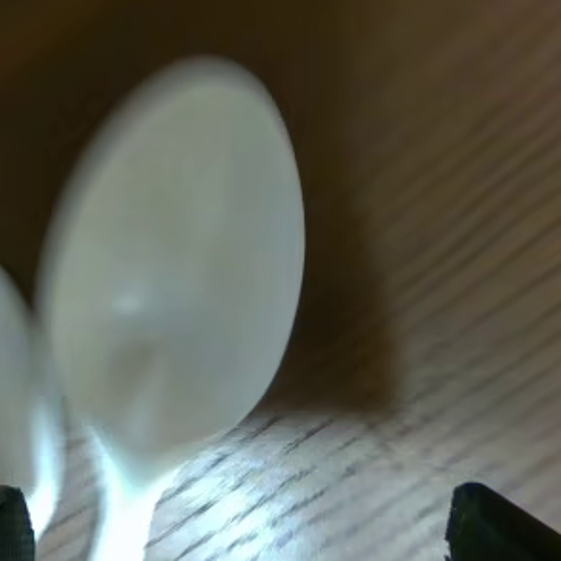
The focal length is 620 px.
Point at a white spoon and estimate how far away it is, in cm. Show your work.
Pixel: (177, 238)
Edges: (54, 356), (280, 356)
Size in pixels = 280 - 54 = 226 px
Actual size: about 4.2 cm
Distance = focal length * actual size / size in pixels = 620 * 4.2 / 226 = 11.5 cm
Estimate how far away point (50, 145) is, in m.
0.106
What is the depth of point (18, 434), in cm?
11.7
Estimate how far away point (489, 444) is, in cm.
11.9
